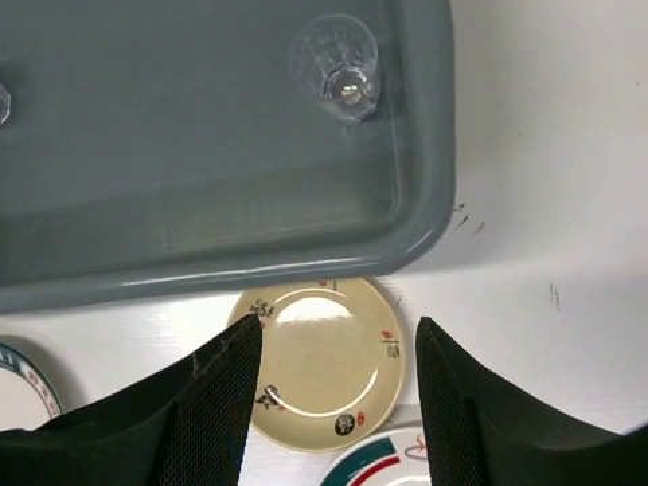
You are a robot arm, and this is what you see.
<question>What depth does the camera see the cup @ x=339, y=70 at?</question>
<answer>17.1 in</answer>
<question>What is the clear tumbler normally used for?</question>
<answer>Holding drinks</answer>
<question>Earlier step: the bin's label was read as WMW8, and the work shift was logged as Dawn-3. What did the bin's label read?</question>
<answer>WMW8</answer>
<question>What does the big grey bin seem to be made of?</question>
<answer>Plastic</answer>
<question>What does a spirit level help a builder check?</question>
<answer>It helps check whether a surface is perfectly horizontal or vertical.</answer>
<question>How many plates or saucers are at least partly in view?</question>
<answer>Three</answer>
